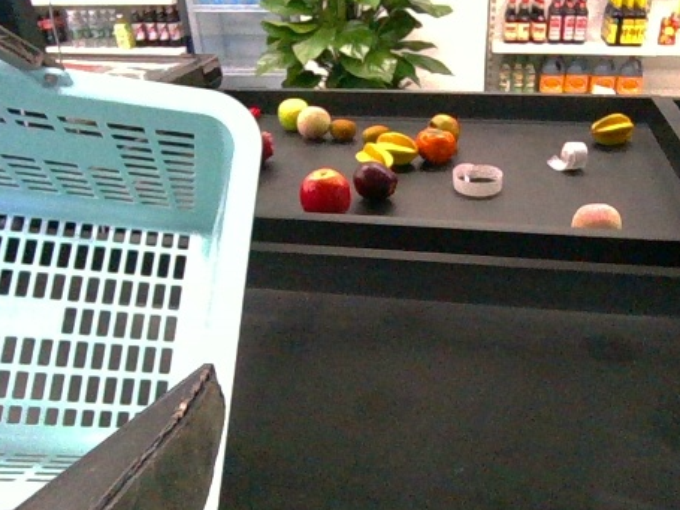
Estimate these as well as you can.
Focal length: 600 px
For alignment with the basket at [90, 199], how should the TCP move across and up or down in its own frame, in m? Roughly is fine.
The gripper should go 0.25 m left and 0.13 m down.

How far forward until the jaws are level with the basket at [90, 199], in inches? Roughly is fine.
13 in more.

